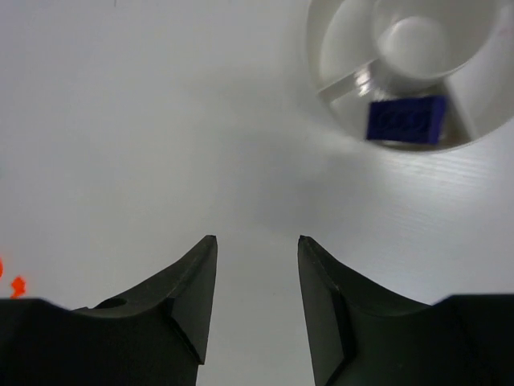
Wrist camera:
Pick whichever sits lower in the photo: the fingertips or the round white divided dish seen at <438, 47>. the fingertips
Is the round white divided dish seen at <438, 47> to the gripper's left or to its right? right
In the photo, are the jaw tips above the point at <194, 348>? yes
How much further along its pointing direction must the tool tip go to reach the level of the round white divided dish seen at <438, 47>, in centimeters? 16.7
